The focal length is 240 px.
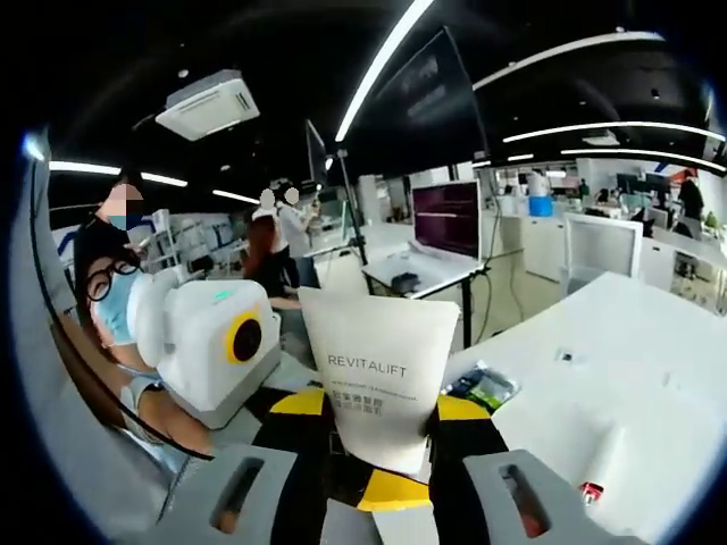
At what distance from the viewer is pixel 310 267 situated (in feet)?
5.739

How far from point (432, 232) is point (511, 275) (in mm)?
2514

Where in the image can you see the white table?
(636,375)

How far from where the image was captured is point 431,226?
0.795 m

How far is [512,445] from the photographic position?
258mm

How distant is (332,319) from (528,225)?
3058mm

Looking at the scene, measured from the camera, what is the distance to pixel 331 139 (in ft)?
12.278

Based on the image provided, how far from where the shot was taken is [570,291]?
3.276 ft

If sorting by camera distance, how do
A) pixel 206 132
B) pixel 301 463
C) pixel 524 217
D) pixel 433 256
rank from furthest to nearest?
pixel 524 217
pixel 206 132
pixel 433 256
pixel 301 463

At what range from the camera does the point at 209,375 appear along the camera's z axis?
8.3 centimetres

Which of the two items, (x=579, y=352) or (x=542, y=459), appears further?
(x=579, y=352)

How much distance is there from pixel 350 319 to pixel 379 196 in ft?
17.100

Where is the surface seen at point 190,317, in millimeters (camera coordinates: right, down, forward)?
(-82, 14, 80)

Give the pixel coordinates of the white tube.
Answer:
[378,386]

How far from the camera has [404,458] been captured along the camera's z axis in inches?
4.05

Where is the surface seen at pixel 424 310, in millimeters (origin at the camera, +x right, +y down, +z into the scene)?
(15, 9, 80)

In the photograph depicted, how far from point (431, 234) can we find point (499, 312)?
164.7 centimetres

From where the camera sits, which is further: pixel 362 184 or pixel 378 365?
pixel 362 184

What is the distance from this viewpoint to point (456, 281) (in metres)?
0.609
